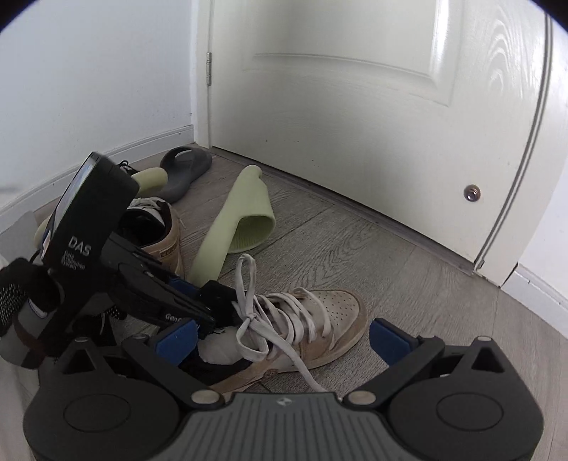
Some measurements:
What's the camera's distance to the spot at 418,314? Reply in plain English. The camera is separated from the spot at 418,314 by 351mm.
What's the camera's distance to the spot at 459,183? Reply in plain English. The camera is separated from the spot at 459,183 by 383mm.
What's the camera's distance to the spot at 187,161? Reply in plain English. The camera is separated from the spot at 187,161 by 636mm.
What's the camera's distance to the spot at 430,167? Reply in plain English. The camera is separated from the spot at 430,167 by 411mm.
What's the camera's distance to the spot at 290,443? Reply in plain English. The camera is separated from the spot at 290,443 by 44mm.
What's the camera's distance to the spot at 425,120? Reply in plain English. The camera is separated from the spot at 425,120 by 374mm.
